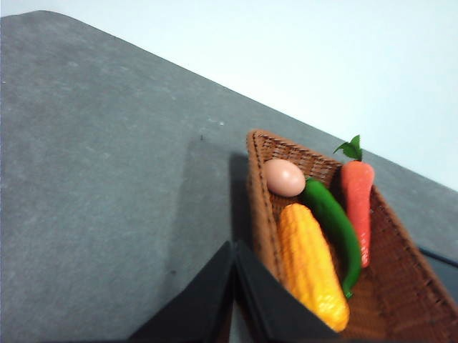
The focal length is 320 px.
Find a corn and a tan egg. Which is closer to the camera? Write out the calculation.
Corn: at (310, 264), depth ≈ 26.4 cm
Tan egg: at (284, 177), depth ≈ 40.0 cm
Comparison: 26.4 < 40.0
Answer: corn
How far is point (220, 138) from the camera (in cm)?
51.0
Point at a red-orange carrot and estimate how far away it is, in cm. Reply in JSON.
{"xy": [357, 203], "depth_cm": 40.4}
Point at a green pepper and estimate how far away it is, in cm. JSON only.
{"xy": [335, 225], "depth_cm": 38.0}
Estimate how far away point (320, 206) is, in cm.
40.2
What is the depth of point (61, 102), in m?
0.395
